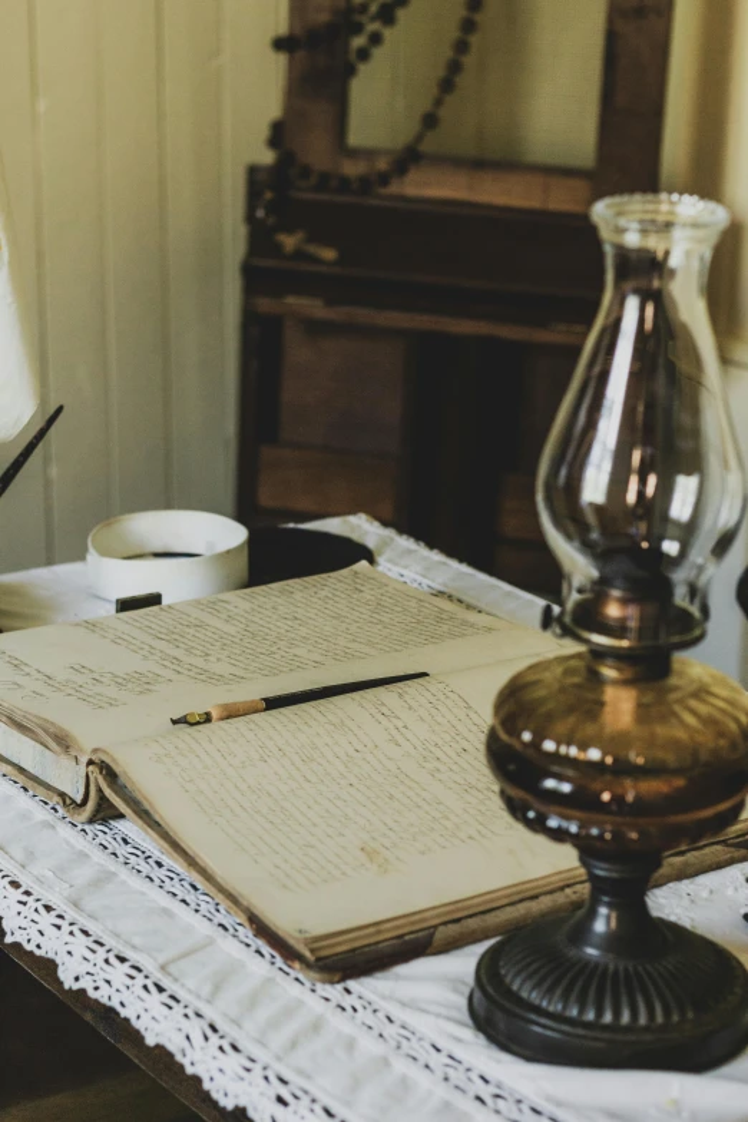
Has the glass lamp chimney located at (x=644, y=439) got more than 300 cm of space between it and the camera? No.
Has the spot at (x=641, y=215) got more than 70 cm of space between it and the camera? Yes.
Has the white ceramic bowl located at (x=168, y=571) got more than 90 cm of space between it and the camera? Yes.
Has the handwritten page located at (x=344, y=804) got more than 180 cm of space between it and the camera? No.
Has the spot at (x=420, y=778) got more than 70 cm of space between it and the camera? Yes.
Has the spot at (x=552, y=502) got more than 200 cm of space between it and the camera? No.
